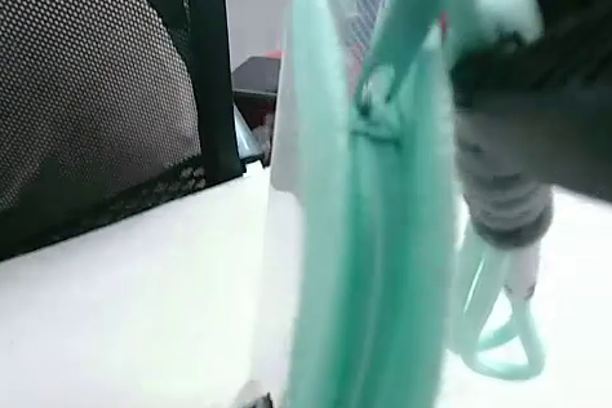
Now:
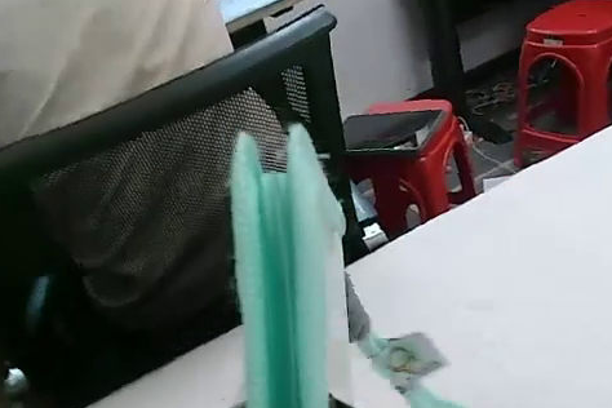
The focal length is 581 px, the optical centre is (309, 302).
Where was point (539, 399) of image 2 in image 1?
hidden
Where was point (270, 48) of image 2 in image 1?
out of view
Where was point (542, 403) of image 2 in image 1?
hidden
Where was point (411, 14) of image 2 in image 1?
out of view
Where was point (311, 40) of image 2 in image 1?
out of view
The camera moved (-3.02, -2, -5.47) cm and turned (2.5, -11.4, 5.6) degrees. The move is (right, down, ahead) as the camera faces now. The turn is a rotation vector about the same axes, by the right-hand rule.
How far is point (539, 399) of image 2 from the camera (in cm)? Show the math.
Same point in image 1: hidden, so can't triangulate
Depth by eye ≈ 37.4 cm
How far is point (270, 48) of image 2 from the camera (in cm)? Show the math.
Same point in image 1: out of view, so can't triangulate
Depth by eye ≈ 54.6 cm
